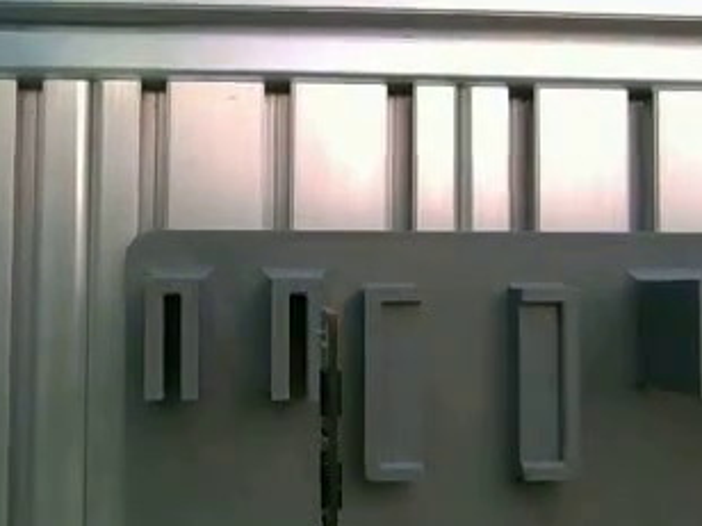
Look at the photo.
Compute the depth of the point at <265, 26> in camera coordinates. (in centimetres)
Estimated at 28.6 cm.
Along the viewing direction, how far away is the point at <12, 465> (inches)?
Maybe 10.8 in.
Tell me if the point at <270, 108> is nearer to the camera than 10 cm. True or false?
False
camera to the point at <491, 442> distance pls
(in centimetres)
Estimated at 28.6 cm.
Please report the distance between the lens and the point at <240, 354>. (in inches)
The camera is 10.9 in from the point at <240, 354>.
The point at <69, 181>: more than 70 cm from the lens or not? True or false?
False
